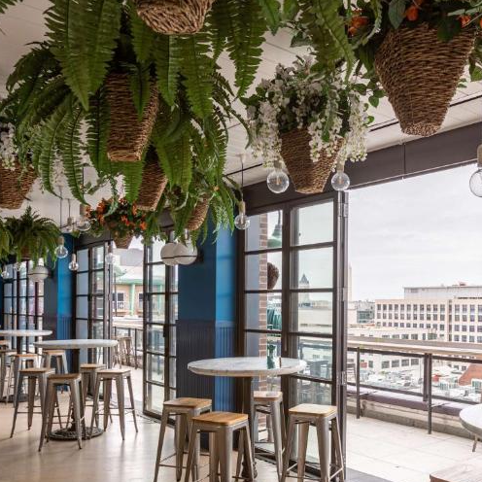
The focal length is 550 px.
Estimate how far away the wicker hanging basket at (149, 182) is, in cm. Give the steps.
Endpoints: (158, 161), (146, 211)
True size ≈ 16.4 cm
Apparent size = √((158 − 146)² + (211 − 161)²) = 51 px
Depth = focal length × true size ÷ apparent size = 550 × 16.4 ÷ 51 = 176.9 cm
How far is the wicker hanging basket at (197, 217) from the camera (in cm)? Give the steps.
Endpoints: (206, 198), (190, 233)
True size ≈ 17.9 cm
Apparent size = √((206 − 190)² + (233 − 198)²) = 38 px
Depth = focal length × true size ÷ apparent size = 550 × 17.9 ÷ 38 = 259.1 cm
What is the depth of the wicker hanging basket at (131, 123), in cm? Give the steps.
Endpoints: (126, 74), (126, 162)
True size ≈ 20.7 cm
Apparent size = 162 − 74 = 88 px
Depth = focal length × true size ÷ apparent size = 550 × 20.7 ÷ 88 = 129.4 cm
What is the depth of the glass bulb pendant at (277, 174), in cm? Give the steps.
Endpoints: (278, 159), (278, 194)
True size ≈ 16.1 cm
Apparent size = 194 − 159 = 35 px
Depth = focal length × true size ÷ apparent size = 550 × 16.1 ÷ 35 = 253.0 cm
